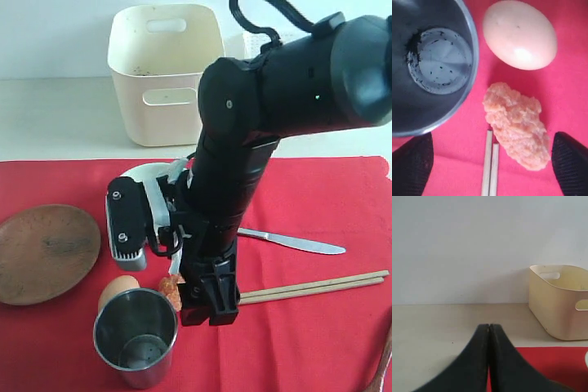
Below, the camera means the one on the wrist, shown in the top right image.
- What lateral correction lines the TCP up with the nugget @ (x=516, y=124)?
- Right by 0.017 metres.
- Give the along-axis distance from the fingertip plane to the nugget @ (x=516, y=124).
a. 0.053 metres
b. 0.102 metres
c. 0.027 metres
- c
